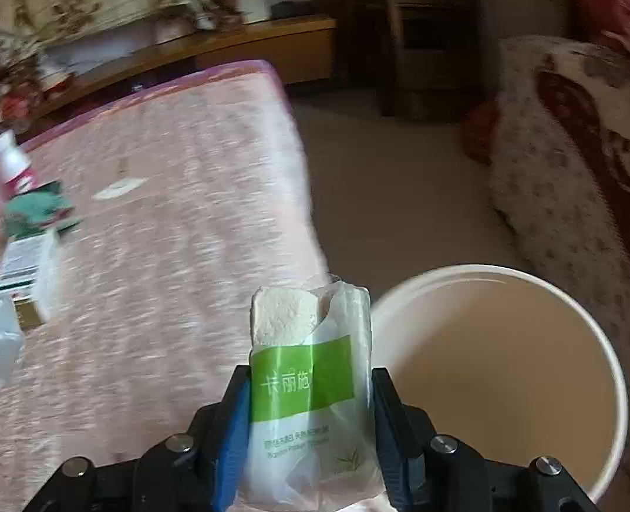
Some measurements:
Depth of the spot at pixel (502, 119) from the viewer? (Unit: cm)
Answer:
73.4 cm.
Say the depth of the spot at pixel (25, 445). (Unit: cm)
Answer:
15.9 cm.
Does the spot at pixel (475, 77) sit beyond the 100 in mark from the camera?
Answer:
No.
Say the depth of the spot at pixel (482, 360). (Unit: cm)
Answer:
40.4 cm.
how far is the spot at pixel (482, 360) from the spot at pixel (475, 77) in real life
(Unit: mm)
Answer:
1208 mm.
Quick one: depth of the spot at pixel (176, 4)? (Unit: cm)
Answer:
107.9 cm.
